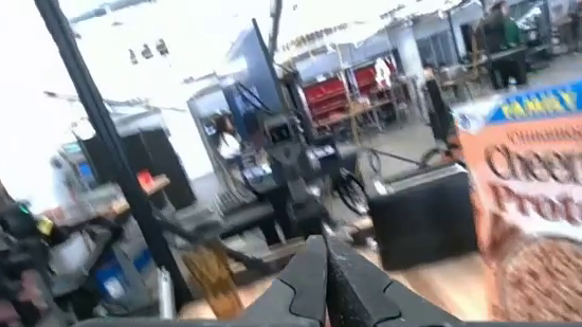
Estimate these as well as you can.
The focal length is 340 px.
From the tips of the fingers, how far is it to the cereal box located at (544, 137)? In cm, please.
34.6 cm
